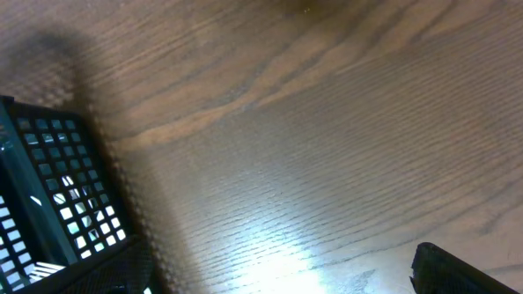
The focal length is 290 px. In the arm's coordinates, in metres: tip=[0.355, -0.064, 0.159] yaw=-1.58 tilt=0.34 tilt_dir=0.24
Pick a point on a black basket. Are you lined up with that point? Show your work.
Black basket: pixel (65, 221)
Where the gripper would land: (296, 177)
Offset right in the picture ≈ -0.168 m
Offset up in the picture ≈ -0.024 m
Picture right, in the arm's axes = (cos(yaw), sin(yaw)) = (cos(-1.58), sin(-1.58)) = (-0.009, -1.000)
Picture up, in the arm's axes = (-sin(yaw), cos(yaw)) = (1.000, -0.009)
Move = offset right × picture right + offset up × picture up = -0.168 × (-0.009, -1.000) + (-0.024) × (1.000, -0.009) = (-0.022, 0.168) m
New position = tip + move = (0.355, -0.064) + (-0.022, 0.168) = (0.333, 0.104) m
Distance to move = √((-0.022)² + 0.168²) = 0.169 m
Lined up (within 0.02 m)? 0.169 ≥ 0.02, so no
